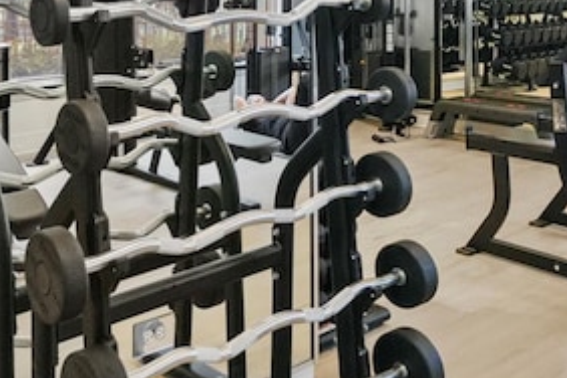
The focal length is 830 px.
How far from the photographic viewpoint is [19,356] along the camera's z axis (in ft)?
8.24

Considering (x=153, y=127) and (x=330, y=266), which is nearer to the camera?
(x=153, y=127)

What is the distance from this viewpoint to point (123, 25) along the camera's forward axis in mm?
2558

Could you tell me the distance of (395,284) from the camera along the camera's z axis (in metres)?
2.10

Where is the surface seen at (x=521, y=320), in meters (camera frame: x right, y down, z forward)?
(0.88, 0.48, 3.20)

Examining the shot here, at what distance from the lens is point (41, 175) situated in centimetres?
198

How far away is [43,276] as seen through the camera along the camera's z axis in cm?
143

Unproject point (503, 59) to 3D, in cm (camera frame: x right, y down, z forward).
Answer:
(187, -111, 708)

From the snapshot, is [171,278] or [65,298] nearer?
[65,298]

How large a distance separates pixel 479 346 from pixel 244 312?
87 centimetres

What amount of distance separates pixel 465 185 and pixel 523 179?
470mm

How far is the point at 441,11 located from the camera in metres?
7.10

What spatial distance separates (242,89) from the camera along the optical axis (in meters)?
3.15

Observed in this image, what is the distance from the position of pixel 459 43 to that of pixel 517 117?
1519 millimetres

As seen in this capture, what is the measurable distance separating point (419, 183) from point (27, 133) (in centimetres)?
349

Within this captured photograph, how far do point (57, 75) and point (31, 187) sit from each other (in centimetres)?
30

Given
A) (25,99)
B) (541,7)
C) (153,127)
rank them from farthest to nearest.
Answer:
(541,7)
(25,99)
(153,127)

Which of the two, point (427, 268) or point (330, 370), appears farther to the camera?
point (330, 370)

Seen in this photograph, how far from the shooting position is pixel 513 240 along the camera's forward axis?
13.5 feet

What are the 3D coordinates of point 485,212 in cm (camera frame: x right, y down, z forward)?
(109, 12, 457)

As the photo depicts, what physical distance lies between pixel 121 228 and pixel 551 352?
1519mm

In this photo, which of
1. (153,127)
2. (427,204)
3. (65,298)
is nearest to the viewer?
(65,298)

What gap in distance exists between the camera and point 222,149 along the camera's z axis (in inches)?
94.1
